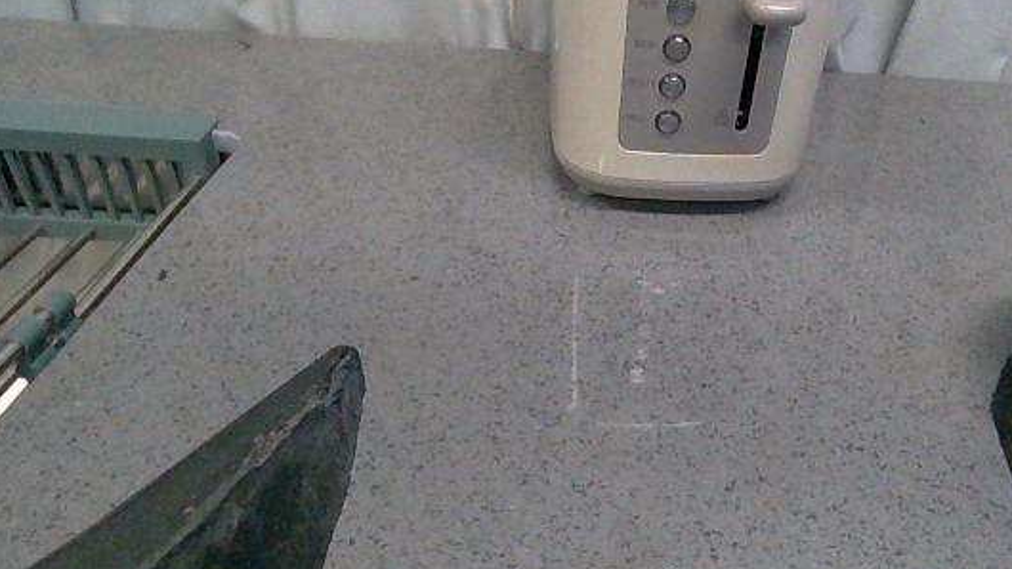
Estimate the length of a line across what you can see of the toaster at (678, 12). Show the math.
Actual span ≈ 14.8 cm
Endpoints: (557, 5), (831, 22)
Span in pixels = √((831 − 557)² + (22 − 5)²) = 275 px
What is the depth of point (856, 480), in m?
0.31
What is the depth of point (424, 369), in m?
0.34
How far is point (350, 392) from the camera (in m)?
0.10
